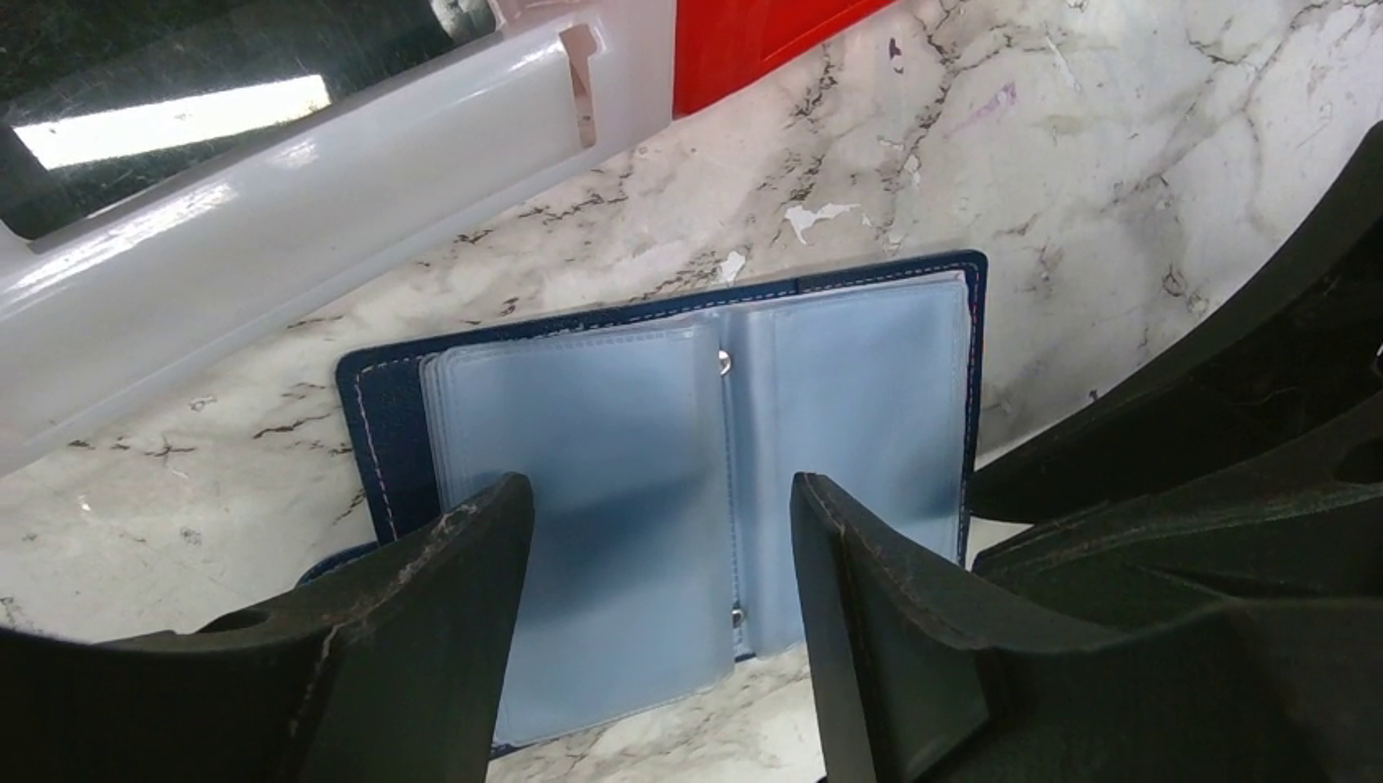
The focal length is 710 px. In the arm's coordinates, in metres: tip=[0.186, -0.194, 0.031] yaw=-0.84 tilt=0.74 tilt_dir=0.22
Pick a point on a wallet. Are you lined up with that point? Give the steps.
Wallet: pixel (659, 406)
Where the gripper would land, going straight down: (642, 469)
Gap right in the picture ≈ 0.004 m
Gap up in the picture ≈ 0.014 m
Picture right, in the arm's axes = (cos(yaw), sin(yaw)) = (cos(-0.84), sin(-0.84)) = (0.667, -0.745)
Picture up, in the arm's axes = (-sin(yaw), cos(yaw)) = (0.745, 0.667)
Move = gap right × picture right + gap up × picture up = 0.004 × (0.667, -0.745) + 0.014 × (0.745, 0.667) = (0.013, 0.006) m
Goal = tip + move = (0.186, -0.194) + (0.013, 0.006) = (0.199, -0.188) m
Length of the move = √(0.013² + 0.006²) = 0.014 m
Lined up (within 0.02 m)? 0.014 < 0.02, so yes
